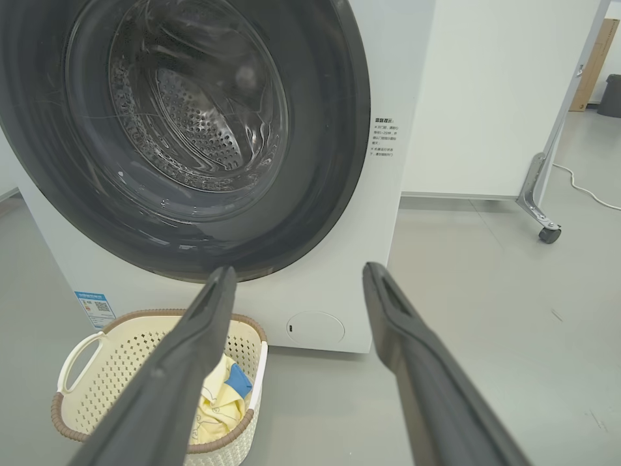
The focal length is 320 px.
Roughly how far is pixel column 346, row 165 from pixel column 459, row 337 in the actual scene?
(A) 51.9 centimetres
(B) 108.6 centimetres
A
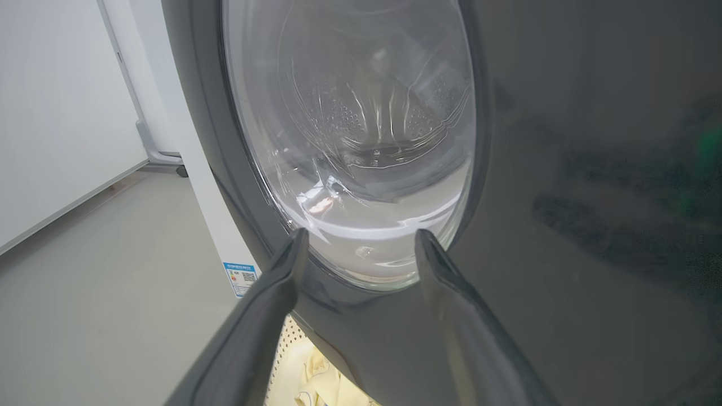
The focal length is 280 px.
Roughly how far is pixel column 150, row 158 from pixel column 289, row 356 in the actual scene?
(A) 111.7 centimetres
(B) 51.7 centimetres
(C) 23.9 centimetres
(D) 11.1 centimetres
A
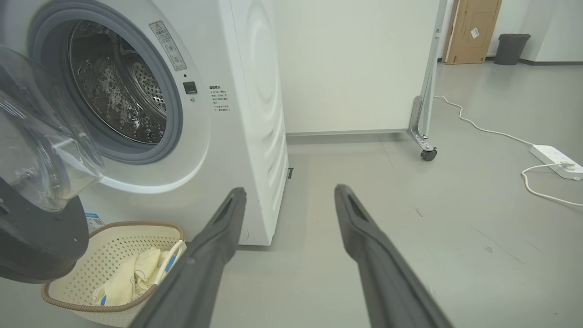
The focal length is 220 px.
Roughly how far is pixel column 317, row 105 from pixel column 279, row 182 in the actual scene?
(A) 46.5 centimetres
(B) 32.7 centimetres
A
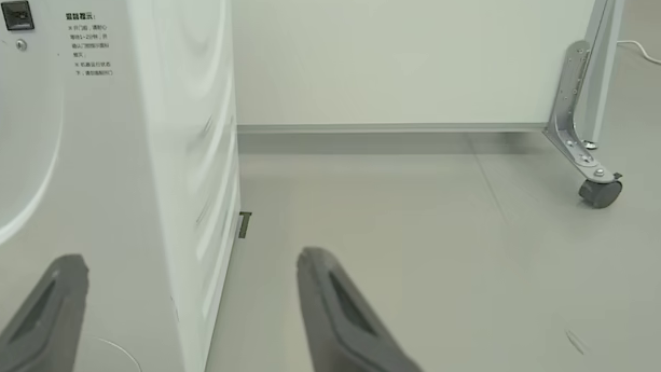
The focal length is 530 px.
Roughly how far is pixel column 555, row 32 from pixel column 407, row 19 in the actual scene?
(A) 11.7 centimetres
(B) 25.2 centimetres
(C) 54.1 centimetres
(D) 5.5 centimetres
B
